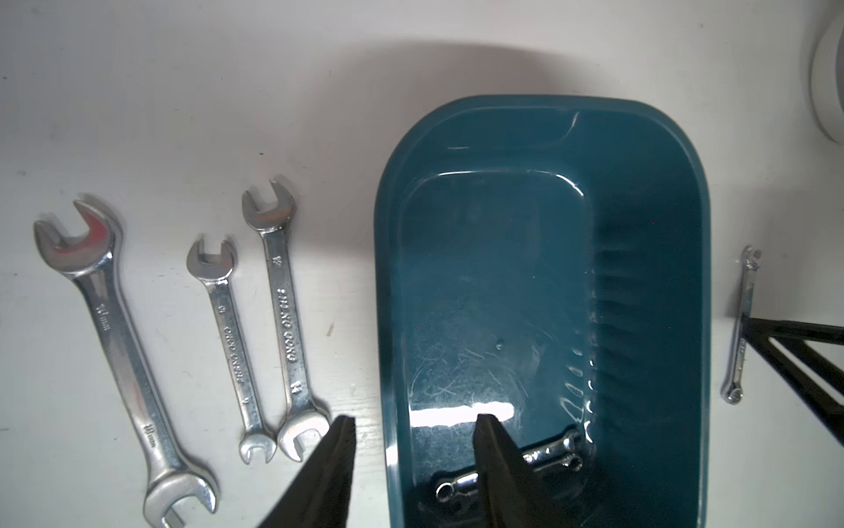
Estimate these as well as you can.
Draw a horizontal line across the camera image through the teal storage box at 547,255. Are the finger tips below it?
yes
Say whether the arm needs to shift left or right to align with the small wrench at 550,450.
right
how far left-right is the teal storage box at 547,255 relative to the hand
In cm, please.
8.6 cm right
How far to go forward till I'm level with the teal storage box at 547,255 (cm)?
11.4 cm
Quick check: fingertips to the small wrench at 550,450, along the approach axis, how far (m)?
0.065 m
